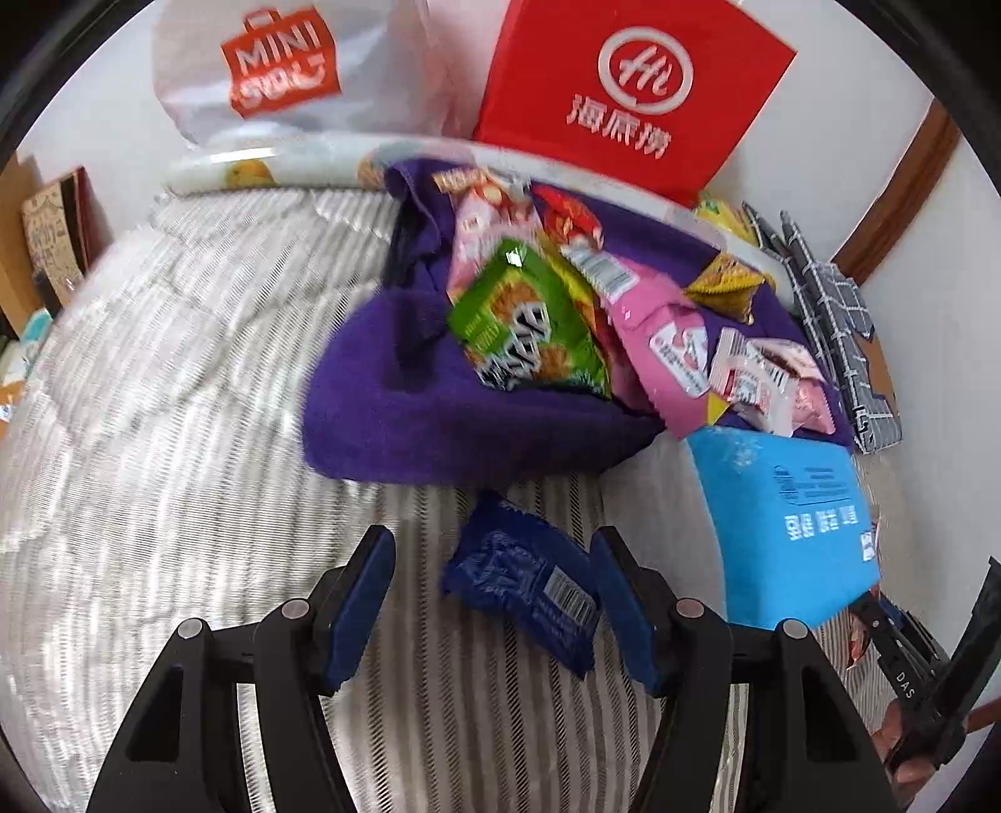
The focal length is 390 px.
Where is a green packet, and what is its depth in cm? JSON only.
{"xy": [519, 326], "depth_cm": 13.6}
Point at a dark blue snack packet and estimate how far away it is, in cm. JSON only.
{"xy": [512, 563], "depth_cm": 11.5}
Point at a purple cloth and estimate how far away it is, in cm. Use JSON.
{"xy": [398, 408], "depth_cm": 11.4}
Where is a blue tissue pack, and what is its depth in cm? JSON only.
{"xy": [787, 503], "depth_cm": 10.8}
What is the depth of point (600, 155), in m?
0.265
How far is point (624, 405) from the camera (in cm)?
15.9
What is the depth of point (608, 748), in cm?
10.6
